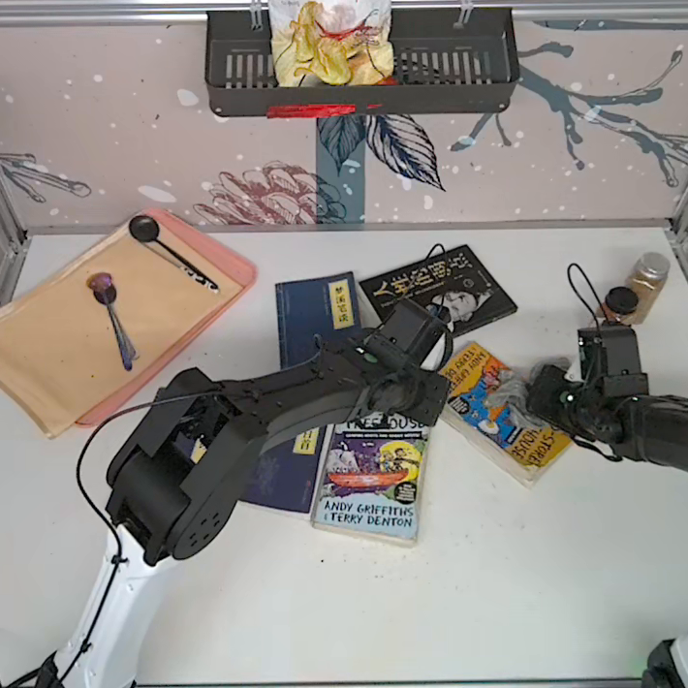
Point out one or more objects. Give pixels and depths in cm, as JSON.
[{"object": "tan paper sheet", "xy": [52, 352], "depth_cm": 106.8}, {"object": "iridescent purple spoon", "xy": [102, 284], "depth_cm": 114.6}, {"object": "black spoon", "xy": [144, 229], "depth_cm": 122.0}, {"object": "tan spice jar", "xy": [646, 276], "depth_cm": 103.2}]
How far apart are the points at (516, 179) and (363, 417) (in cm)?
65.4
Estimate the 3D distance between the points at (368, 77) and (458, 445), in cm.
50.7
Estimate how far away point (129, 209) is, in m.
1.247
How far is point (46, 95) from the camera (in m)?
1.088
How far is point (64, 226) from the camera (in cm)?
126.9
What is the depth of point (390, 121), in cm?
115.2
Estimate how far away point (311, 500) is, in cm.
89.4
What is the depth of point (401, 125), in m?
1.153
